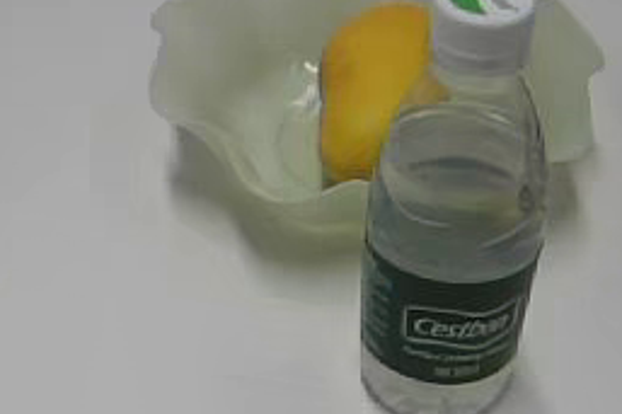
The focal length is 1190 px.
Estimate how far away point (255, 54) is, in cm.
60.2
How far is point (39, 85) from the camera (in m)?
0.612
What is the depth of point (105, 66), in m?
0.627
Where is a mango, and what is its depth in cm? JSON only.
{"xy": [378, 52], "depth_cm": 54.7}
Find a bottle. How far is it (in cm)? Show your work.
Pixel: (453, 231)
Edges: (372, 190), (543, 204)
Size in pixels = sqrt((543 - 372)^2 + (204 - 190)^2) = 172 px
Actual size: about 5.8 cm
Distance from the camera = focal length * actual size / size in pixels = 1190 * 5.8 / 172 = 40.1 cm
